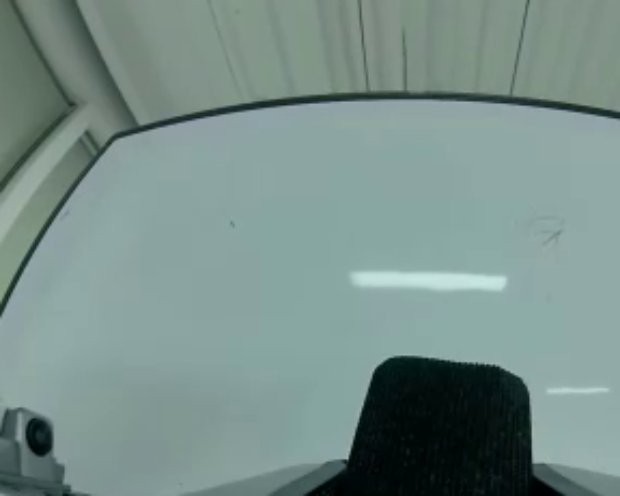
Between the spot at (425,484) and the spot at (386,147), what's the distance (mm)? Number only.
359
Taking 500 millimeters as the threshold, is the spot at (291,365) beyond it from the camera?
Nope.
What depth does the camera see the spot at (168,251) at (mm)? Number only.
375
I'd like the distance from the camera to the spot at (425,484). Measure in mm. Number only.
72
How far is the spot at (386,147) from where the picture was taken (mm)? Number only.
375
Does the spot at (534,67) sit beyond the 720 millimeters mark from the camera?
Yep.
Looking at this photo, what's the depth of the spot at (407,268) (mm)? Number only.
264
